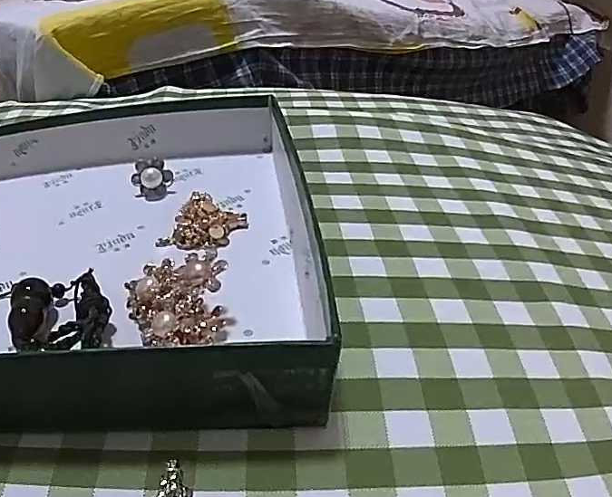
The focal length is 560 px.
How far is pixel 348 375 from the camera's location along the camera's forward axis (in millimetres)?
183

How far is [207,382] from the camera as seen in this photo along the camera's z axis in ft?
0.477

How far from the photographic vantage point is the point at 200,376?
14.3 centimetres

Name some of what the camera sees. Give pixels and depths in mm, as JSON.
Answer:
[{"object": "round table", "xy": [583, 408], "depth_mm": 177}, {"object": "bed", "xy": [220, 10], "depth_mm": 602}]

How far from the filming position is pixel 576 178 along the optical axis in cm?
35.0

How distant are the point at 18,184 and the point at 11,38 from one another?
342 millimetres

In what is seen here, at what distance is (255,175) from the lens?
0.990 ft

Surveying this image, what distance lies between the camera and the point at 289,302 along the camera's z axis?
21.0 centimetres

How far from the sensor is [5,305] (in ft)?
0.672

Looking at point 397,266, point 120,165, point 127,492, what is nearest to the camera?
point 127,492

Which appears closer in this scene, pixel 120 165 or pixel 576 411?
pixel 576 411

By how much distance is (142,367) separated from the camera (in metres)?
0.139

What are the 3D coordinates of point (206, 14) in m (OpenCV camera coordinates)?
(-0.094, -0.273, 0.593)

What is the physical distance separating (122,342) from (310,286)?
0.227 ft

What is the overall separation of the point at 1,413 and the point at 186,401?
0.059 metres

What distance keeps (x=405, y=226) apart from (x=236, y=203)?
0.083 meters

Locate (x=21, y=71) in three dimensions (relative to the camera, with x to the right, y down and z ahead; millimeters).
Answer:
(-283, -207, 523)

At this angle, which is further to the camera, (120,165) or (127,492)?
(120,165)
